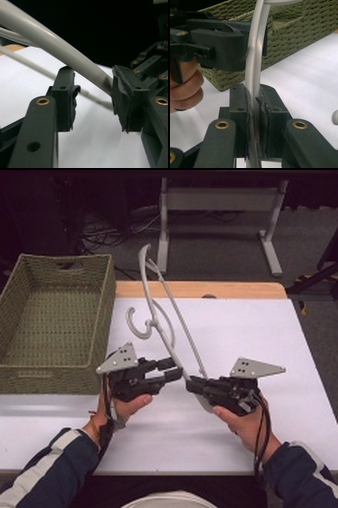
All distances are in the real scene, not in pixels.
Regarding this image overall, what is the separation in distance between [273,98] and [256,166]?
3.4cm

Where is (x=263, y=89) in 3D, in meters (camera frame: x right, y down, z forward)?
(0.005, 0.003, 0.095)

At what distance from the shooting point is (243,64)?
9.5cm

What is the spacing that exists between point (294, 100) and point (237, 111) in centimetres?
20.9

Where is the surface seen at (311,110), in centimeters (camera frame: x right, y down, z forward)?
(8.0, 3.7, 24.9)

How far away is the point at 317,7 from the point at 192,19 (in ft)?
1.03

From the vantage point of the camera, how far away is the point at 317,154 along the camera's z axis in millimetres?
54

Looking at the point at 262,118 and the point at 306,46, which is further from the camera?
the point at 306,46

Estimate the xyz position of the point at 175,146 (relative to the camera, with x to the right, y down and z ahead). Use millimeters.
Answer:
(-114, 91, 233)

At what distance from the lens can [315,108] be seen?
0.819 feet

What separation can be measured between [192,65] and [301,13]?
0.47 metres

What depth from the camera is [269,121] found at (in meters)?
0.07

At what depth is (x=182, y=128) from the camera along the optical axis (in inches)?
10.28

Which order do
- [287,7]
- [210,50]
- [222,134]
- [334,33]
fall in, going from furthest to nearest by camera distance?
[287,7], [334,33], [210,50], [222,134]

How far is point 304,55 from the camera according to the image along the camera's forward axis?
15.09 inches

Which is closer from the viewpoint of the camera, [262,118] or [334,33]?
[262,118]

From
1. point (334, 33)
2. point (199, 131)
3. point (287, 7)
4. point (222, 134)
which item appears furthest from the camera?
point (287, 7)

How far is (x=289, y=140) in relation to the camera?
66 millimetres

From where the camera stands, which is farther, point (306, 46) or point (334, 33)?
point (334, 33)

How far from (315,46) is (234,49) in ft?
1.14

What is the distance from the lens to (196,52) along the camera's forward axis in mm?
116

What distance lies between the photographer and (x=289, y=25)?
0.36 m
